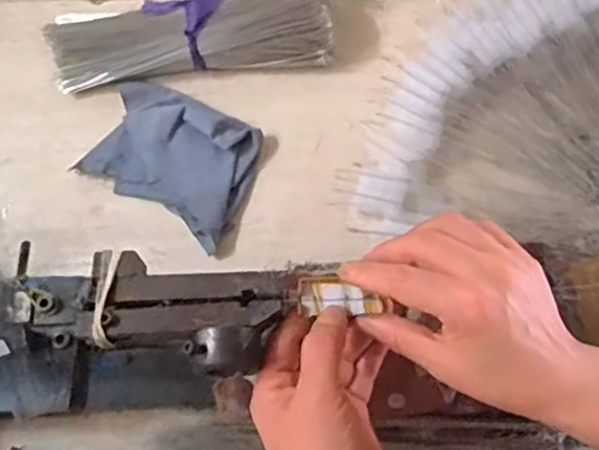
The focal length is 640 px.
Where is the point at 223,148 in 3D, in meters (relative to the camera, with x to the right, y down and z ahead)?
(-0.068, -0.068, 0.570)

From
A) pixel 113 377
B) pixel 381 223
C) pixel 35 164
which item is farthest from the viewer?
pixel 35 164

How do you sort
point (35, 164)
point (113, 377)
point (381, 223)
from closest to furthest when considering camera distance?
point (113, 377) → point (381, 223) → point (35, 164)

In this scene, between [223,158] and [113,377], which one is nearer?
[113,377]

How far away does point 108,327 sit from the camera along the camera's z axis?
14.51 inches

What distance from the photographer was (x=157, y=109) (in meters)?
0.583

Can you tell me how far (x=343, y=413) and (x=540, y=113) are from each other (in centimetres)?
37.1

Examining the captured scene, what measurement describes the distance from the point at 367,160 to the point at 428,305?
10.16 inches

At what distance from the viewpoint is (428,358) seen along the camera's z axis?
13.58 inches

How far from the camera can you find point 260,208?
0.576m

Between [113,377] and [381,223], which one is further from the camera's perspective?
[381,223]

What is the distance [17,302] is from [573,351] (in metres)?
0.315

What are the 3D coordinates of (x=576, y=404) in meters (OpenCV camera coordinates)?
(0.143, 0.092, 0.327)

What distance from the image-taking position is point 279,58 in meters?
0.595

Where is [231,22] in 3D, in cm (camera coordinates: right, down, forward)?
(-6.2, -18.4, 58.4)

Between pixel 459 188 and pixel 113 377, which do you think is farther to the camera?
pixel 459 188

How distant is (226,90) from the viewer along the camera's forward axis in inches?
24.28

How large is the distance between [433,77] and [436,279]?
11.37 inches

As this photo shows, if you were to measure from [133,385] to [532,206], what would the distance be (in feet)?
1.207

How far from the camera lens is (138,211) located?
1.880 feet

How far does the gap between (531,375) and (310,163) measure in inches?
12.24

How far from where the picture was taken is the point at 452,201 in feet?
1.829

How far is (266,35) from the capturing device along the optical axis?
585 mm
